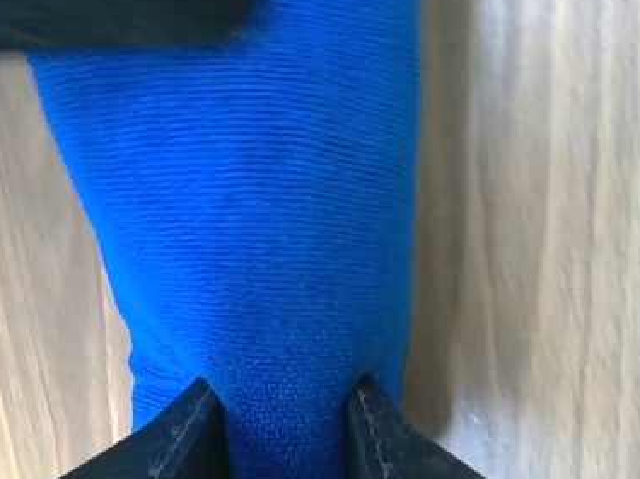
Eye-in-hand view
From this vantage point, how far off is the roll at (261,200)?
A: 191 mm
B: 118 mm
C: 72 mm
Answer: B
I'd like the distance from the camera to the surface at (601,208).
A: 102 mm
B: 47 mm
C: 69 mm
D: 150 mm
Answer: D
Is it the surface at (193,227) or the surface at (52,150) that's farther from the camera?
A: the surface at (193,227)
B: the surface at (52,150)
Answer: B
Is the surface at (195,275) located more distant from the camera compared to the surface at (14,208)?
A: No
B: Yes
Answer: A
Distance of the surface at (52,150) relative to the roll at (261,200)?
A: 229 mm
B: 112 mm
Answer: B
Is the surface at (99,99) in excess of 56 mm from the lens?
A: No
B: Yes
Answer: B
